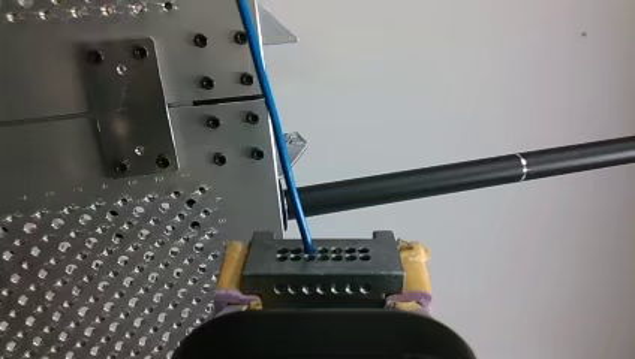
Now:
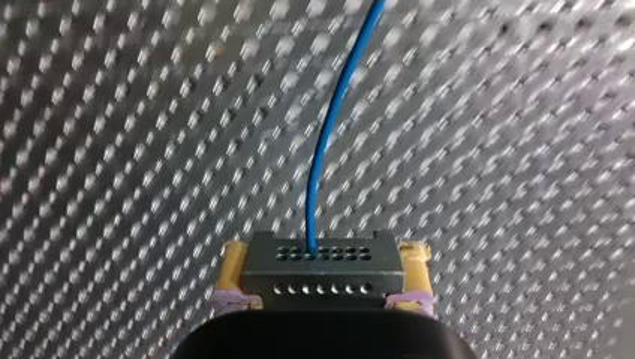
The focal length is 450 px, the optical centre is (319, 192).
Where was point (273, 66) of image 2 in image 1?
out of view
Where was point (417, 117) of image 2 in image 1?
[43, 306]
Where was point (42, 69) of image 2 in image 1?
out of view
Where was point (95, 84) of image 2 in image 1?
out of view
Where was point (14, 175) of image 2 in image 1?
out of view
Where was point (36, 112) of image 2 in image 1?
out of view
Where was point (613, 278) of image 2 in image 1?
out of view
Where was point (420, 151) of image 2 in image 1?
[54, 328]
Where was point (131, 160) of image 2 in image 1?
out of view
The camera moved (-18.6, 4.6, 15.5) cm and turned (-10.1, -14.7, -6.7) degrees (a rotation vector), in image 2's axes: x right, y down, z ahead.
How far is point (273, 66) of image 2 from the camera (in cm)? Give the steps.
In image 1: out of view, so can't triangulate
Depth by eye ≈ 25.8 cm
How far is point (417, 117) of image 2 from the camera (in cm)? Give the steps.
In image 1: (43, 306)
Lens distortion: small
With the camera's turn undone = (43, 306) rotated by (10.1, 14.7, 6.7) degrees = (182, 194)
Shift in x = 182 - 417 = -235 px
Pixels from centre = 182 - 319 = -137 px
Depth = (focal length * move right - pixels from centre * move ahead) / shift = (450 * (-18.6) - (-137) * 15.5) / (-235) = (-8370 - (-2123.5)) / (-235) = -6246.5 / (-235) = 26.6 cm
